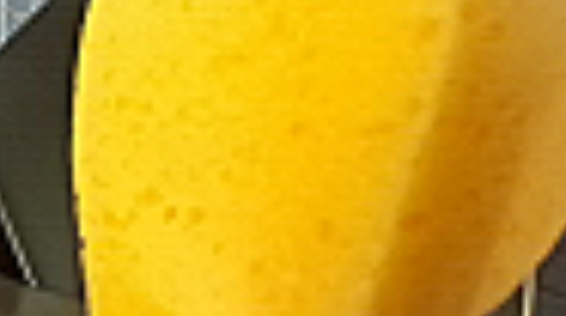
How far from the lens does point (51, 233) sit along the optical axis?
440 mm

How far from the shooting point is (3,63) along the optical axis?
0.442 m

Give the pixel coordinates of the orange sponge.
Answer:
[331, 142]

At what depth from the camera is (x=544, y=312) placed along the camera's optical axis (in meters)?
0.633

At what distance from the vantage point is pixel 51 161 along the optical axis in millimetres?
429

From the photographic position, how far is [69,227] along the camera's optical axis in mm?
429

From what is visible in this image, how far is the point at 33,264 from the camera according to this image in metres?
0.454

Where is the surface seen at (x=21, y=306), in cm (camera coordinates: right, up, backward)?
(-14.9, -8.5, -28.7)

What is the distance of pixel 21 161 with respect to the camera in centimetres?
44.5

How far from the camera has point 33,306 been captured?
0.293 meters
